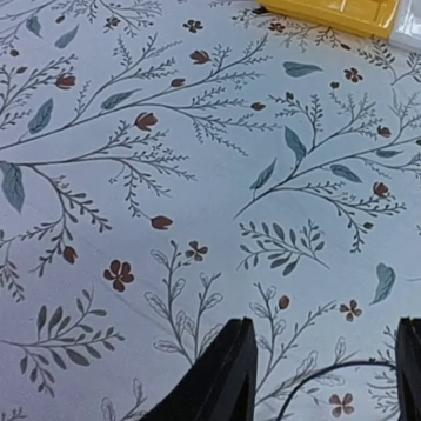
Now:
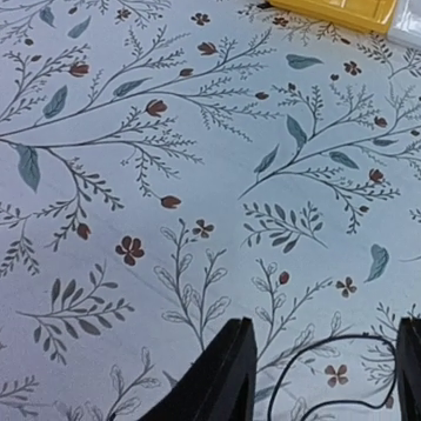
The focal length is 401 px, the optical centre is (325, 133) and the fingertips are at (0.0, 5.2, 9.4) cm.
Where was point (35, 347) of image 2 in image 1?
[22, 378]
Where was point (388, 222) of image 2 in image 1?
[394, 239]
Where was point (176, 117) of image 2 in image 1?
[167, 130]
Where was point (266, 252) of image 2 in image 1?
[264, 275]
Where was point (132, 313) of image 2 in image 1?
[122, 342]
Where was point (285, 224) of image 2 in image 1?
[284, 244]
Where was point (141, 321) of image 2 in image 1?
[132, 351]
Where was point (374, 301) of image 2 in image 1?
[381, 325]
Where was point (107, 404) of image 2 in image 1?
out of view
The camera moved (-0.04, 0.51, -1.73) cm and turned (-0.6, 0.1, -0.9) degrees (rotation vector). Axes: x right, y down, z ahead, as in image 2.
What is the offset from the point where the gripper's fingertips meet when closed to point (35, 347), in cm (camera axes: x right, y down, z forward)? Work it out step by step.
Match in image 1: (22, 378)
Lens distortion: too large to triangulate
Estimated depth ~ 15.2 cm
Right of the camera ~ -15.2 cm
Down from the camera ~ 11.3 cm
Offset = (right, down, depth) - fingertips = (-15.2, 11.3, 15.2) - (0.0, 5.2, 9.4) = (-15.2, 6.1, 5.8) cm
Is that point where the fingertips would close? no
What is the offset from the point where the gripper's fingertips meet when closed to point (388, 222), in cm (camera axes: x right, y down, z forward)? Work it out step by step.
Match in image 1: (394, 239)
Lens distortion: small
Without the rotation = (394, 239) rotated by (0.6, -0.1, 0.9) degrees = (391, 236)
Parallax in y = 236 - 222 = 14 px
Pixels from centre = 236 - 133 = 103 px
Depth = (focal length * move down - pixels from centre * move ahead) / parallax = (401 * 0.51 - 103 * (-1.73)) / 14 = (204.51 - (-178.19)) / 14 = 382.7 / 14 = 27.3 cm
Right of the camera ~ 4.4 cm
Down from the camera ~ 6.3 cm
Offset = (right, down, depth) - fingertips = (4.4, 6.3, 27.3) - (0.0, 5.2, 9.4) = (4.4, 1.1, 17.9) cm
Is that point where the fingertips would close? no
